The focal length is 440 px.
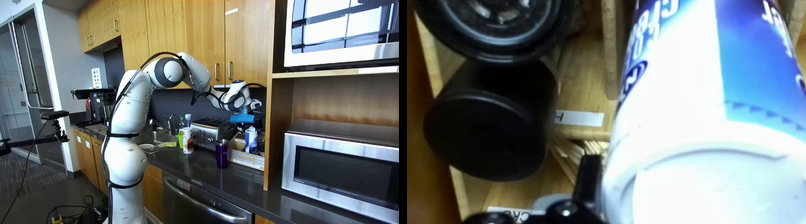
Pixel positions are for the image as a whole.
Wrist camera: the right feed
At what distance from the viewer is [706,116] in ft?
0.417

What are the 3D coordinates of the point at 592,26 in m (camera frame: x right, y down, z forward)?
(-0.010, -0.064, 0.327)

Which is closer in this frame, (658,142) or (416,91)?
(658,142)

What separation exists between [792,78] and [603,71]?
0.562 ft

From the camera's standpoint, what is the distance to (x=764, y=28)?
16.6 cm

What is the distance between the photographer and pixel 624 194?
5.44 inches

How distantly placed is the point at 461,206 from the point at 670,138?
20.6cm

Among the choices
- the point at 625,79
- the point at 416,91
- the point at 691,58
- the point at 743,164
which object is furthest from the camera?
the point at 416,91

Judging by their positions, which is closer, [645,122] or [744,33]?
[645,122]

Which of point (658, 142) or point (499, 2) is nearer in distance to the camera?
point (658, 142)

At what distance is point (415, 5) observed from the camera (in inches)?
6.66

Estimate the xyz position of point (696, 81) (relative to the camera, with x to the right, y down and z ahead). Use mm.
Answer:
(29, -10, 139)

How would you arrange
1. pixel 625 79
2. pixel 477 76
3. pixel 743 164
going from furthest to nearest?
pixel 477 76, pixel 625 79, pixel 743 164

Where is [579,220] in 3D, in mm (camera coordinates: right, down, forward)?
(-7, 28, 113)

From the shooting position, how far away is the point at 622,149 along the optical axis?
0.449 feet

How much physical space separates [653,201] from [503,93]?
0.095m

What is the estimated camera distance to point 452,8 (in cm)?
17.2

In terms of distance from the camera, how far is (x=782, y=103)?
13.4 centimetres

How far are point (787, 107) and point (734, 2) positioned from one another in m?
0.058

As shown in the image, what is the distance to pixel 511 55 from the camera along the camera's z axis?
0.182m

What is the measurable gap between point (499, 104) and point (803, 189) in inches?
5.07

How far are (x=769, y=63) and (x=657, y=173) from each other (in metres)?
0.056

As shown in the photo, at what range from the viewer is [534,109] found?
20.4 cm
